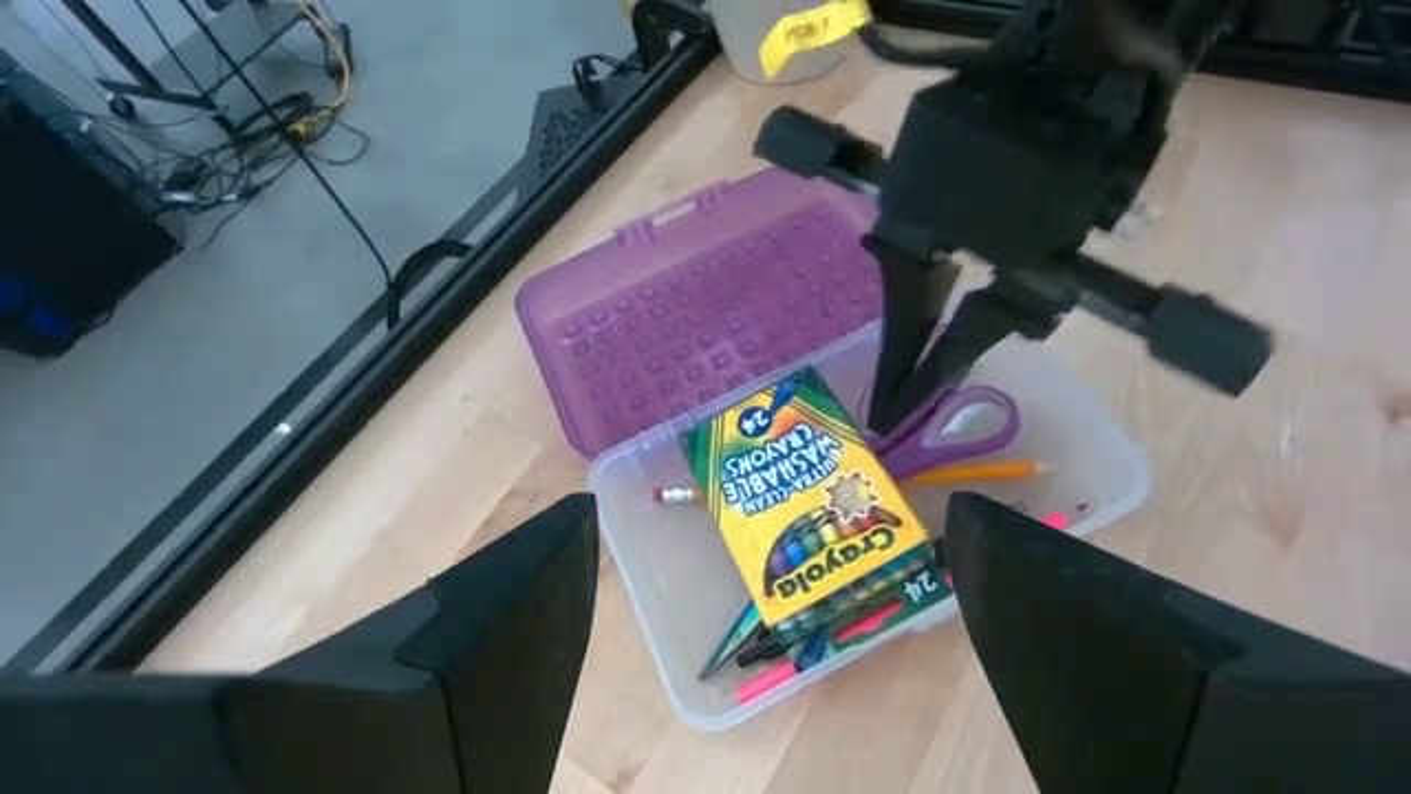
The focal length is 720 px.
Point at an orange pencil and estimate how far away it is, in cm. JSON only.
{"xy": [997, 470], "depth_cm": 32.7}
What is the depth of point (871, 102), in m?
0.504
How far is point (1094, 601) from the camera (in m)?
0.072
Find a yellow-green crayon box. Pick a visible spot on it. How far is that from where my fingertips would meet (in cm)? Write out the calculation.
Where the fingertips would meet: pixel (777, 528), depth ≈ 11.0 cm
Yellow-green crayon box: pixel (816, 519), depth ≈ 29.0 cm
Forward = object depth - fingertip depth = 29.0 - 11.0 = 18.0 cm
Right of the fingertips ≈ 3.3 cm
Down from the fingertips ≈ 2.8 cm
Straight-line distance = √(forward² + right² + down²) = √(18.0² + 3.3² + 2.8²) = 18.5 cm
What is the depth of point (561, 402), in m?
0.387
